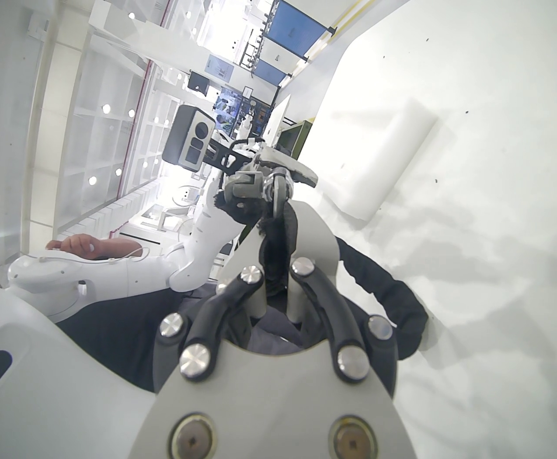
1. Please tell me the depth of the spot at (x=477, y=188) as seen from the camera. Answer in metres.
0.187 m
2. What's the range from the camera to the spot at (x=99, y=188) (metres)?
4.501 m
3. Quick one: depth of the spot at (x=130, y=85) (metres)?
4.236 m
